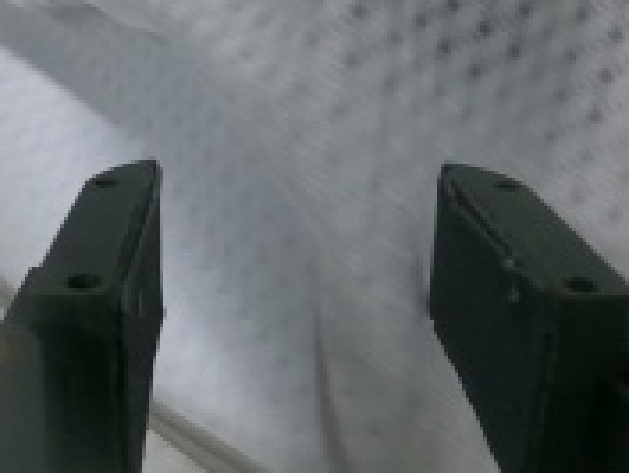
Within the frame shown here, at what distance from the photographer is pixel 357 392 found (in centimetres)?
12.7

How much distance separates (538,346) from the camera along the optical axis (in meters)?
0.07

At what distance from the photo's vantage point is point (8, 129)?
178 millimetres

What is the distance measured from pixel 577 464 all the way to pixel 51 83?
150mm

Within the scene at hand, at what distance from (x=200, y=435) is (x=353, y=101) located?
65 millimetres

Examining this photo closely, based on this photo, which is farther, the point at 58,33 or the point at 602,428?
the point at 58,33

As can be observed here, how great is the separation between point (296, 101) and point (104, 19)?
65mm

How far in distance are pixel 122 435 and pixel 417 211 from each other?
0.07m

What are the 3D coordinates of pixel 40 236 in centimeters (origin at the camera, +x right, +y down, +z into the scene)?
(-6.0, 0.0, 16.5)

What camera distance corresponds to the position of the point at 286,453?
0.13 metres

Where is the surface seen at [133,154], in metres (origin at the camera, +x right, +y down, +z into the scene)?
(-0.042, -0.019, 0.174)

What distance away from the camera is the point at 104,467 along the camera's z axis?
0.07m

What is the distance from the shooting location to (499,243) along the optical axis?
0.09 meters

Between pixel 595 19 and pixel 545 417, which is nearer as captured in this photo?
pixel 545 417

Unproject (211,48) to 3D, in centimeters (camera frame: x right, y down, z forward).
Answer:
(-2.1, -3.7, 14.9)

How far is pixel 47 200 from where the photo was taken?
0.17 meters

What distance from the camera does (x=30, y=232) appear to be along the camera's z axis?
0.17m

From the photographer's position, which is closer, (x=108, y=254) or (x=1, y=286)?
(x=108, y=254)

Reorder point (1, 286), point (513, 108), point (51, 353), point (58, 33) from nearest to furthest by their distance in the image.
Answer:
1. point (51, 353)
2. point (513, 108)
3. point (1, 286)
4. point (58, 33)

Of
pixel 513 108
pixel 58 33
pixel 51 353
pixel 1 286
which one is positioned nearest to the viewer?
pixel 51 353

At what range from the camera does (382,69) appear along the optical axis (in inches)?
5.02
